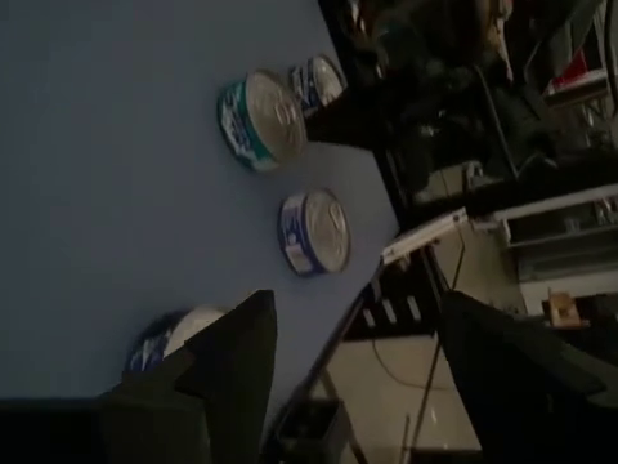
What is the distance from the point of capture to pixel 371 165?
0.627 metres

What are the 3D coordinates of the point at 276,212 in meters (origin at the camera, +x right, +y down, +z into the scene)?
(-0.031, -0.019, 0.397)

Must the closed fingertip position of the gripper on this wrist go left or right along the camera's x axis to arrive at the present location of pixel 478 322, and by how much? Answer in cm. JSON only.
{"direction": "right", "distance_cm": 2.1}

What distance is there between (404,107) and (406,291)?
0.394m

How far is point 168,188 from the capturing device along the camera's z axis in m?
0.293

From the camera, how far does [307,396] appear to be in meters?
0.372

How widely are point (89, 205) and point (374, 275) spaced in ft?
1.244

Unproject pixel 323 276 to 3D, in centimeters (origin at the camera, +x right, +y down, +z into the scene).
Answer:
(1.6, 4.7, 44.2)

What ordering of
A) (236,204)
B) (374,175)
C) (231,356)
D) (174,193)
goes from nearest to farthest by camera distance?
(231,356) → (174,193) → (236,204) → (374,175)

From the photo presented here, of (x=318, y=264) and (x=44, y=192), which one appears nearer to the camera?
(x=44, y=192)

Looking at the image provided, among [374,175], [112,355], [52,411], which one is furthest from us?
[374,175]

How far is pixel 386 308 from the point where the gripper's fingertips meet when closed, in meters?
0.655

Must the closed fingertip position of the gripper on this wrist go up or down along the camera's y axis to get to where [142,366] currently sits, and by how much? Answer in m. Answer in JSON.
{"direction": "down", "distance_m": 0.054}

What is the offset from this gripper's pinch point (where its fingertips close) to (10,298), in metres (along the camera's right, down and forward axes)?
(-0.154, 0.011, 0.090)

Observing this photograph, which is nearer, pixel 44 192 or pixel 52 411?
pixel 52 411

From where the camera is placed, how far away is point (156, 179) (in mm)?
286

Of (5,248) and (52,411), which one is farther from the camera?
(5,248)

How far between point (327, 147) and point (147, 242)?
29.9 cm

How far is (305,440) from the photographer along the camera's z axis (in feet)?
0.966

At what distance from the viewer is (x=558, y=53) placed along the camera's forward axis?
397 millimetres

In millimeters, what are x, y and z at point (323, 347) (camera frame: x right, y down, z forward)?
(15, 114, 413)

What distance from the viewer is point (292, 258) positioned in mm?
389

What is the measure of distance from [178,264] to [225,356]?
0.753ft

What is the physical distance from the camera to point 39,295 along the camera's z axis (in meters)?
0.210

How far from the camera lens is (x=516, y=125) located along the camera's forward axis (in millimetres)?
376

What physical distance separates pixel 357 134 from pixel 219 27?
163mm

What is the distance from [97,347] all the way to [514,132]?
0.370 metres
